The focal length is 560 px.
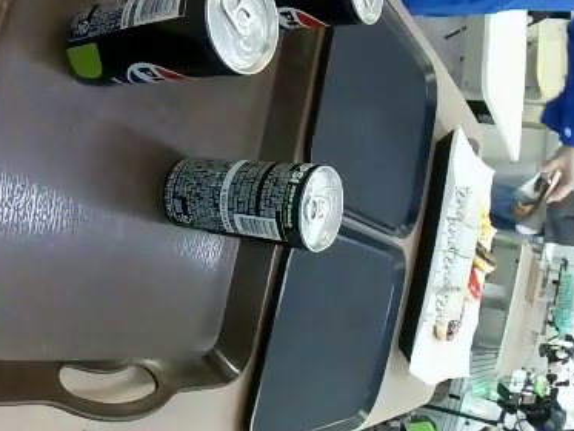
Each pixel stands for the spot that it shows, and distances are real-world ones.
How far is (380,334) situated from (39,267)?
1.891 ft

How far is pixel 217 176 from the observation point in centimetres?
34.5

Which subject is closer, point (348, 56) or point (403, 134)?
point (348, 56)

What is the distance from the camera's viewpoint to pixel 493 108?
1.285 metres

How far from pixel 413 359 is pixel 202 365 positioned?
49.2cm

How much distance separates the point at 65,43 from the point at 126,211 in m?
0.118

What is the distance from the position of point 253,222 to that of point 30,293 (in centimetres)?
13.9

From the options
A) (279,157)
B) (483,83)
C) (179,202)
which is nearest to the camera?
(179,202)

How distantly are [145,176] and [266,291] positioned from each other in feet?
0.621

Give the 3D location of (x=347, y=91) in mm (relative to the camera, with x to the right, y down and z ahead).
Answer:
(66, -135, 597)

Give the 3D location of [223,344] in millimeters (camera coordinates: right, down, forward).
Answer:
(-52, 107, 457)

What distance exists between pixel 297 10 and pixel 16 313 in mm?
263

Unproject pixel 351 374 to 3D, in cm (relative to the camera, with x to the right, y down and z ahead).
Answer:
(8.9, 20.9, 71.8)

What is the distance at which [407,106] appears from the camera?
0.748 m

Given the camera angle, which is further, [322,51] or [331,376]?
[331,376]

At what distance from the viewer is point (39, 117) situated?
29.1 centimetres

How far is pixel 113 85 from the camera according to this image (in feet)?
1.097

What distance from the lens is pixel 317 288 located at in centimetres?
59.8

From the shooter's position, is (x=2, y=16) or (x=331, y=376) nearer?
(x=2, y=16)

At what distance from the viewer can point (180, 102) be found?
388 mm

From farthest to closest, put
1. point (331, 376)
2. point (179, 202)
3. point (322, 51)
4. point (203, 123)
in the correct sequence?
point (331, 376)
point (322, 51)
point (203, 123)
point (179, 202)

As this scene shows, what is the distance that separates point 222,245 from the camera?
44.8 centimetres

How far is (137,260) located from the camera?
371 mm
